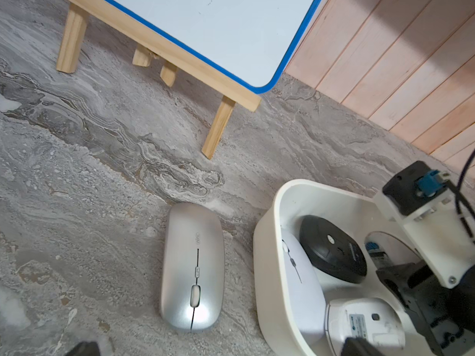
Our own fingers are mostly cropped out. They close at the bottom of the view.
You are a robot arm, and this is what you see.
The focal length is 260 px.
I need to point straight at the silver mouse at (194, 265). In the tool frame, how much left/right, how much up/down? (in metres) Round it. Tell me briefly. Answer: Go 0.02 metres left and 0.05 metres down.
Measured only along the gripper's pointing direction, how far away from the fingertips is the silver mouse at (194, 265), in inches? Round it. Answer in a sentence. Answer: Ignoring sideways offset, the silver mouse at (194, 265) is ahead of the fingertips along the gripper's axis by 4 inches.
